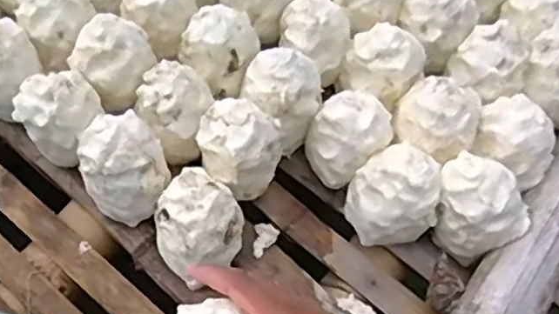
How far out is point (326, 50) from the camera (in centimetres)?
72.9

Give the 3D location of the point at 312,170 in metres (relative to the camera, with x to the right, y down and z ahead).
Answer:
(0.034, 0.017, 0.736)

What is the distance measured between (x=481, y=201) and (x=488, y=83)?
15.4 centimetres

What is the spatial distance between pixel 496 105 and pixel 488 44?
66 millimetres

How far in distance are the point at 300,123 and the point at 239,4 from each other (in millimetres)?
152

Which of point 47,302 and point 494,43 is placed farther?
point 494,43

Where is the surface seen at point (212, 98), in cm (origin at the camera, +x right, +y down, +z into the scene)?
(-7.3, -6.1, 69.0)

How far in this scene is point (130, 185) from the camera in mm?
618

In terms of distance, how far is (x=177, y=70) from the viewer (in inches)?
26.00

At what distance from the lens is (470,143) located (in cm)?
69.2

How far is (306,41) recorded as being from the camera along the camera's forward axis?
71.8 centimetres

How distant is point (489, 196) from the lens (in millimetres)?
638

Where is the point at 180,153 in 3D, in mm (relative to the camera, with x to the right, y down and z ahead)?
(-106, -3, 676)

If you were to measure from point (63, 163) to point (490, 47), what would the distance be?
463mm

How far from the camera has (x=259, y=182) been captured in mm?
671

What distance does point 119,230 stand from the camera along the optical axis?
0.673 m

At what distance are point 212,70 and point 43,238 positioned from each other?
0.256m

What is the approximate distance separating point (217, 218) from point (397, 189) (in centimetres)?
17.6

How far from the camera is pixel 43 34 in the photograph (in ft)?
2.242
